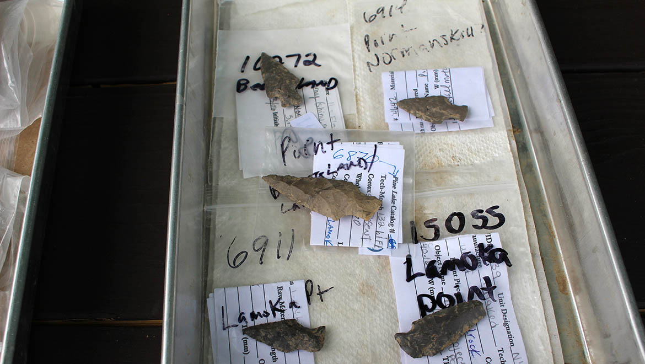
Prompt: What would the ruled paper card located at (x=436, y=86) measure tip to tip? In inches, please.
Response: about 2.6in

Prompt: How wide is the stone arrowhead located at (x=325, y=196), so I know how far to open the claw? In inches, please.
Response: about 0.8in

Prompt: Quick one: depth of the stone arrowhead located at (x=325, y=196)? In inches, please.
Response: about 12.8in

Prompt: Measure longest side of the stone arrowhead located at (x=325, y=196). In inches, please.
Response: about 2.6in

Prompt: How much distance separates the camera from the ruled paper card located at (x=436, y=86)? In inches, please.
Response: about 14.7in

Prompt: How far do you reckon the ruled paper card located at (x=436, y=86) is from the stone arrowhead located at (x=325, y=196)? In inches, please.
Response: about 4.3in

